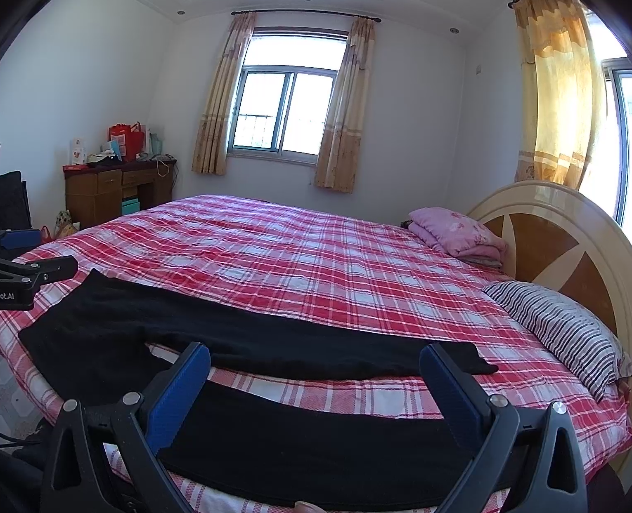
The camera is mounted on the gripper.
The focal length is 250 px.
**What's the camera's distance to the spot at pixel (226, 461)?**
About 0.19 m

**what is distance of the spot at pixel (358, 117) to the camera**
About 2.04 m

**how about the spot at pixel (325, 92), is it farther than 1 m from the camera**
Yes

